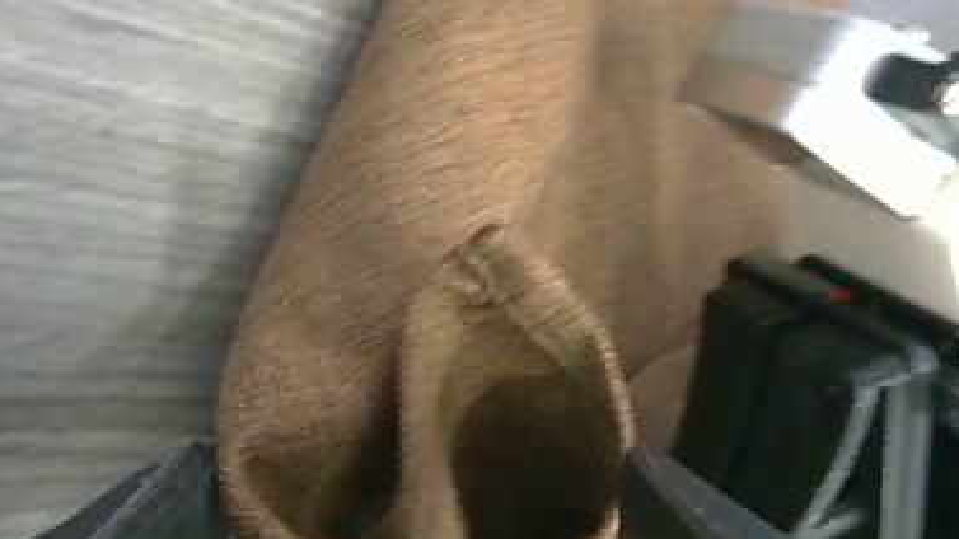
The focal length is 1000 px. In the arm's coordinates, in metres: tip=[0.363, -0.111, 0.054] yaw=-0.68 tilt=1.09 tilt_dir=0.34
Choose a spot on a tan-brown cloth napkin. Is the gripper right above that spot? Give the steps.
Tan-brown cloth napkin: at (423, 458)
Spot straight below the gripper: (328, 460)
Offset right in the picture ~ 0.012 m
Offset up in the picture ~ -0.001 m
Picture right, in the arm's axes = (cos(yaw), sin(yaw)) = (cos(-0.68), sin(-0.68)) = (0.778, -0.629)
Picture up, in the arm's axes = (-sin(yaw), cos(yaw)) = (0.629, 0.778)
Move = offset right * picture right + offset up * picture up = 0.012 * (0.778, -0.629) + (-0.001) * (0.629, 0.778) = (0.009, -0.008) m
New position = tip + move = (0.363, -0.111) + (0.009, -0.008) = (0.372, -0.119) m
Distance to move = sqrt(0.009**2 + (-0.008)**2) = 0.012 m
Lined up (within 0.02 m)? 0.012 < 0.02, so yes
